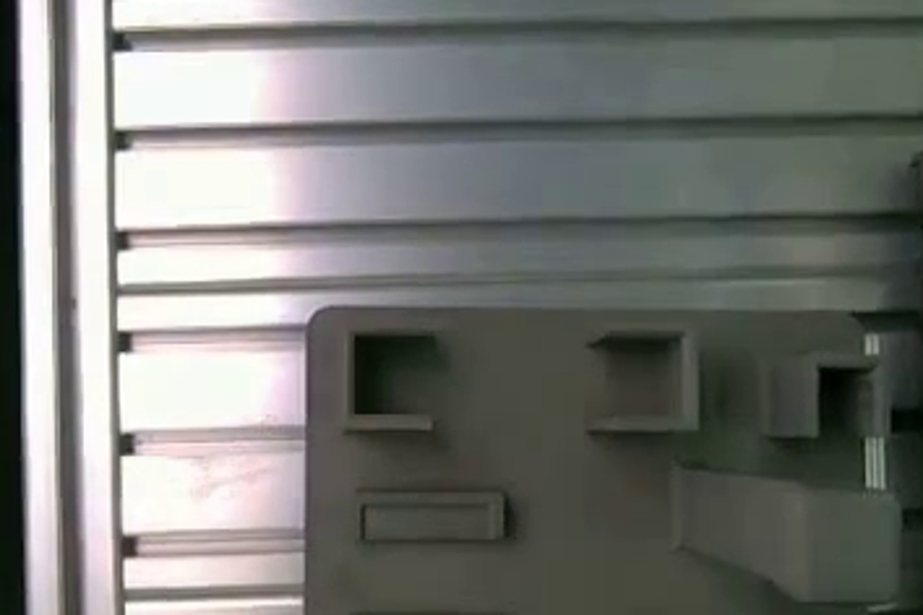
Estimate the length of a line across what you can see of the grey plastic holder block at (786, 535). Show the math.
Real span ≈ 2.9 cm
Endpoints: (779, 590), (793, 484)
Apparent span = √((793 - 779)² + (590 - 484)²) = 107 px
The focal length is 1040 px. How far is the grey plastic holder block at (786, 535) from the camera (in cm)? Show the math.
Depth = focal length · real span / apparent span = 1040 · 2.9 / 107 = 28.2 cm
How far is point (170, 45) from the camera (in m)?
0.409
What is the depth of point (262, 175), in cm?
40.4
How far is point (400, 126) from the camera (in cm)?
40.7
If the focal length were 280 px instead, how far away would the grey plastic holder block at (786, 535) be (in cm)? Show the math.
Depth = focal length · real span / apparent span = 280 · 2.9 / 107 = 7.6 cm
